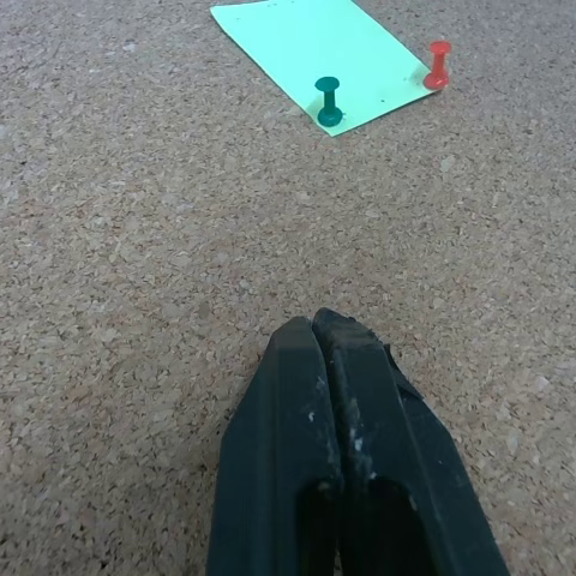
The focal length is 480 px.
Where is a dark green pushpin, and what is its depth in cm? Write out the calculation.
Pixel: (328, 101)
Edge pixels: (327, 77), (330, 126)
Apparent size = √((330 − 327)² + (126 − 77)²) = 49 px
Physical size ≈ 1.4 cm
Distance = focal length × physical size ÷ apparent size = 480 × 1.4 ÷ 49 = 13.7 cm
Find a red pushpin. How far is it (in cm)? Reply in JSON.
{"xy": [436, 63], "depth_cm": 14.8}
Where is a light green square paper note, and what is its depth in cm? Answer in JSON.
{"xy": [319, 54], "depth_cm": 16.2}
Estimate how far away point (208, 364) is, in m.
0.10
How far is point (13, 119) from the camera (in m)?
0.14
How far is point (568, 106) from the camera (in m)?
0.16
